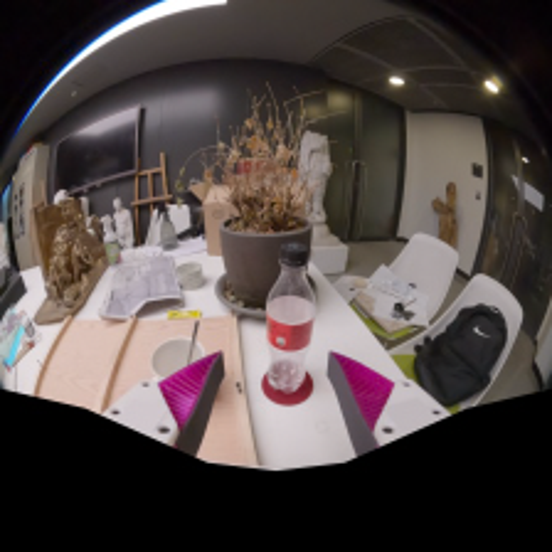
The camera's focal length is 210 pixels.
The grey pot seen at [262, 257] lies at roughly 439 millimeters from the camera.
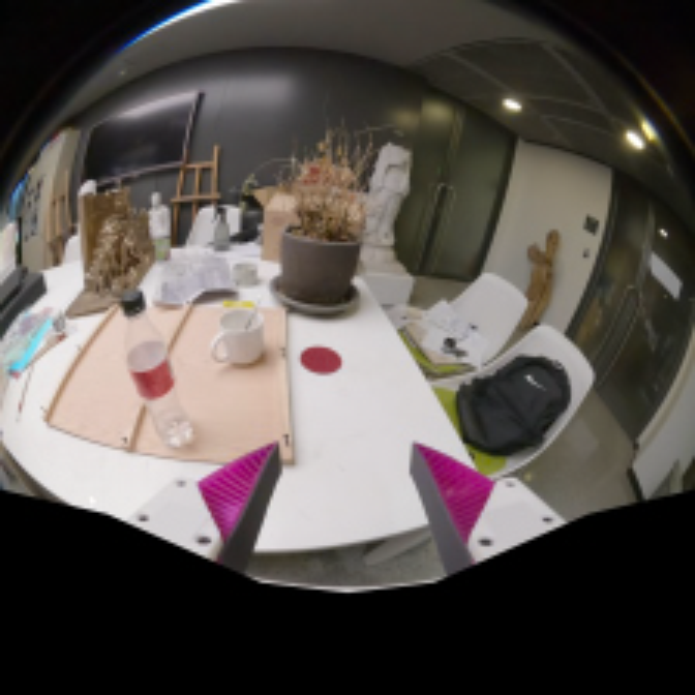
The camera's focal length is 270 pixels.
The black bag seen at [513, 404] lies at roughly 786 millimeters from the camera.
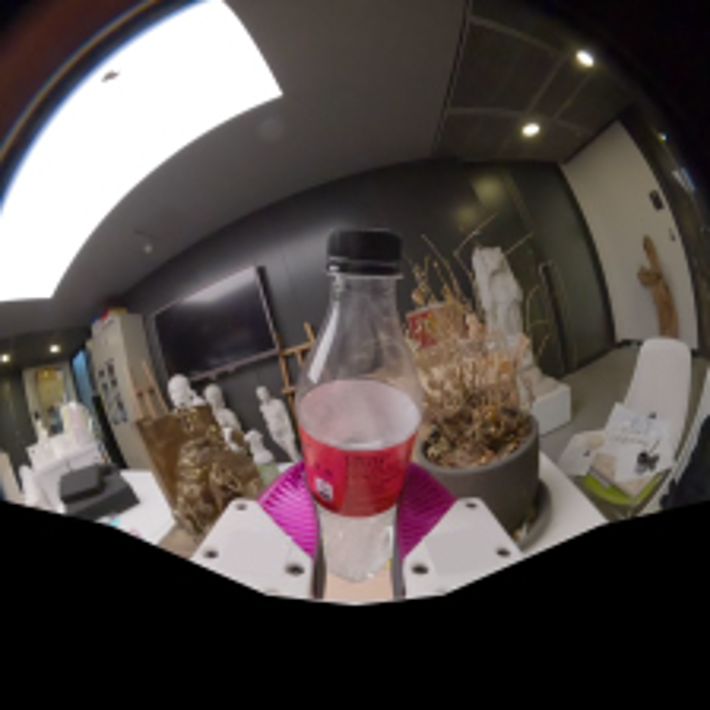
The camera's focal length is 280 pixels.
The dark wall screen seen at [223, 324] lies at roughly 2518 millimeters from the camera.
